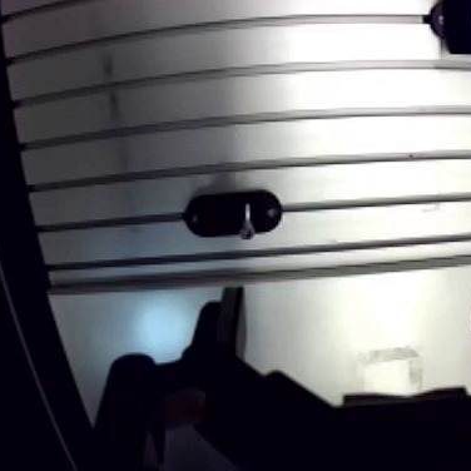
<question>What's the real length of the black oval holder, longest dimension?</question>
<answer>106 mm</answer>
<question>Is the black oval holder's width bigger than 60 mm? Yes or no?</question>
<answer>no</answer>
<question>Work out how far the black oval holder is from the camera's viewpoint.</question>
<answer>504 mm</answer>
